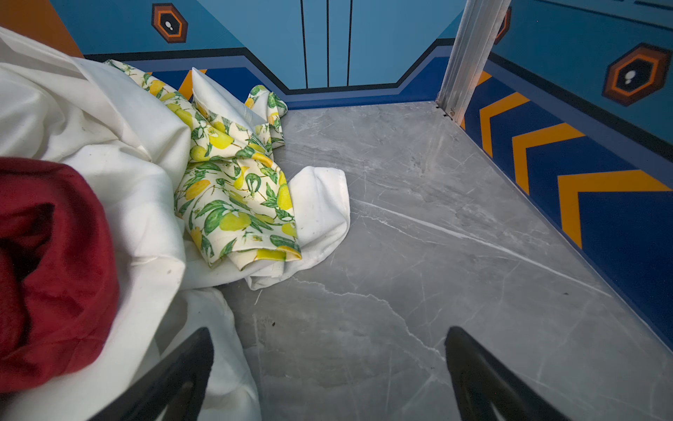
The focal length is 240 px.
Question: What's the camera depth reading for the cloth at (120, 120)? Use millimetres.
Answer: 190

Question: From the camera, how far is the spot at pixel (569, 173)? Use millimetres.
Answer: 273

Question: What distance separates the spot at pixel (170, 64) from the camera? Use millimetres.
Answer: 365

